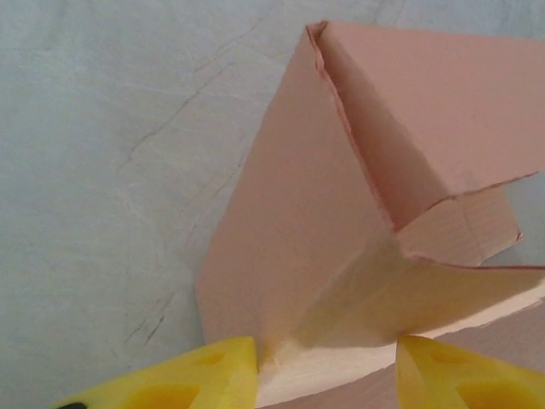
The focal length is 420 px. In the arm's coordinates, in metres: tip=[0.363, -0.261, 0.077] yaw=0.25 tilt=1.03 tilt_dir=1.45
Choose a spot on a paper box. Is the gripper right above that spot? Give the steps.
Paper box: at (309, 210)
Where the gripper would land: (326, 358)
Error right in the image ≈ -0.019 m
Error up in the image ≈ 0.021 m
Image right, in the arm's axes = (cos(yaw), sin(yaw)) = (cos(0.25), sin(0.25)) = (0.969, 0.247)
Image up, in the arm's axes = (-sin(yaw), cos(yaw)) = (-0.247, 0.969)
Move = error right × image right + error up × image up = -0.019 × (0.969, 0.247) + 0.021 × (-0.247, 0.969) = (-0.024, 0.016) m
Target = tip + move = (0.363, -0.261) + (-0.024, 0.016) = (0.339, -0.245) m
Distance to move = √((-0.024)² + 0.016²) = 0.029 m
Lined up (within 0.02 m)? 0.029 ≥ 0.02, so no
